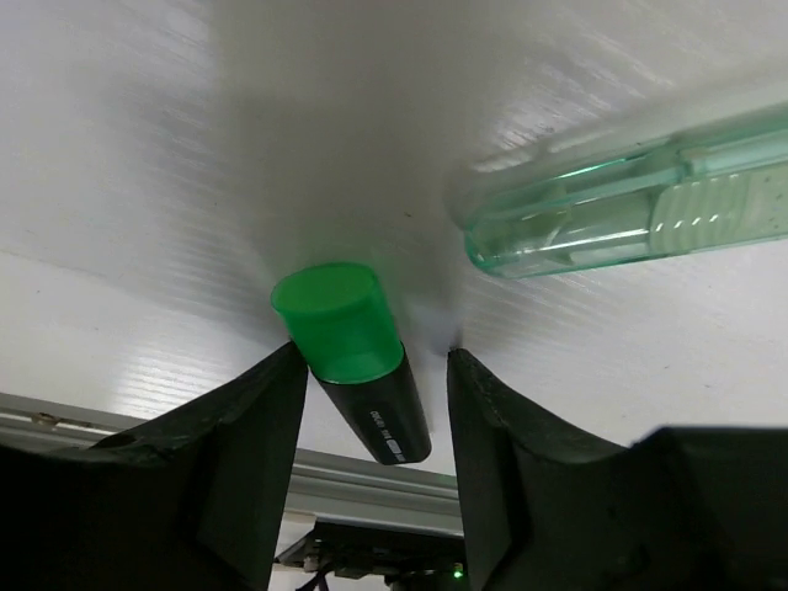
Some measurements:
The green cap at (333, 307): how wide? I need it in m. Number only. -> 0.025
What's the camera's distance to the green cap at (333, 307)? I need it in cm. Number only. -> 11.4
